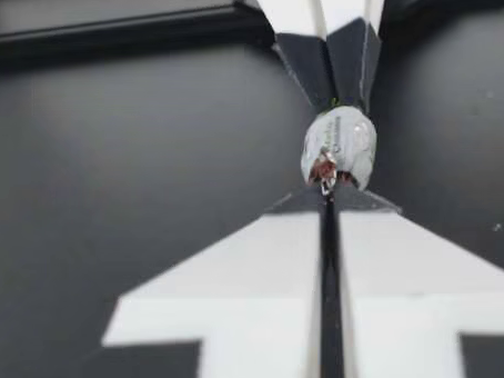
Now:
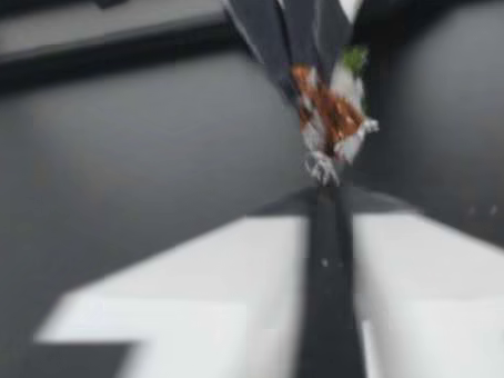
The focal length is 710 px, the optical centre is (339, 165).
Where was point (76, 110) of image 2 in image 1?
[76, 94]
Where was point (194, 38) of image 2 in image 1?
[199, 29]
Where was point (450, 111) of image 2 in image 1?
[454, 119]
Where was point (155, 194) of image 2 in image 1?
[156, 184]
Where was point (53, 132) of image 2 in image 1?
[53, 116]
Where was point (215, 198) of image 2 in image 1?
[216, 192]
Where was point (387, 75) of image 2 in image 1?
[393, 78]
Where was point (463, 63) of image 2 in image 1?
[468, 72]
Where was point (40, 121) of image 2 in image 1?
[40, 103]
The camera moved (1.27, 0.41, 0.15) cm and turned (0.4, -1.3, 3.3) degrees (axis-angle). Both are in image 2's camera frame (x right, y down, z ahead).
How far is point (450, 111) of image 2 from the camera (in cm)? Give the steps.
Match in image 1: (454, 119)
Lens distortion: small
Without the rotation = (454, 119) rotated by (-0.4, 1.3, -3.3) degrees = (468, 117)
Shift in x = 468 - 450 = 18 px
Pixels from centre = 468 - 339 = 129 px
Depth = (focal length × move right - pixels from centre × move ahead) / shift = (710 × 1.27 - 129 × 0.15) / 18 = (901.7 - 19.35) / 18 = 882.35 / 18 = 49.0 cm
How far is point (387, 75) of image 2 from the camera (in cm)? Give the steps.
Match in image 1: (393, 78)
Lens distortion: small
Without the rotation = (393, 78) rotated by (-0.4, 1.3, -3.3) degrees = (404, 79)
Shift in x = 404 - 387 = 17 px
Pixels from centre = 404 - 339 = 65 px
Depth = (focal length × move right - pixels from centre × move ahead) / shift = (710 × 1.27 - 65 × 0.15) / 17 = (901.7 - 9.75) / 17 = 891.95 / 17 = 52.5 cm
